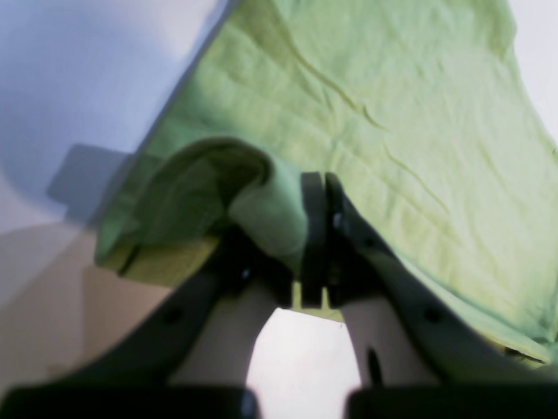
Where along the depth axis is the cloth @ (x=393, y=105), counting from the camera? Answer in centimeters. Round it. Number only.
21
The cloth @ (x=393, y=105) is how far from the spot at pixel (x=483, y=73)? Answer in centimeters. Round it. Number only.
12
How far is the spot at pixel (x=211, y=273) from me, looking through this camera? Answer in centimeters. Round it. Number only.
8
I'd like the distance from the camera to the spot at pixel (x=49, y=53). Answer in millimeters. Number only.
124
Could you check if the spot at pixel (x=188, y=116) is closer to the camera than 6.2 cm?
No
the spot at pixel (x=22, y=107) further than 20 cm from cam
No
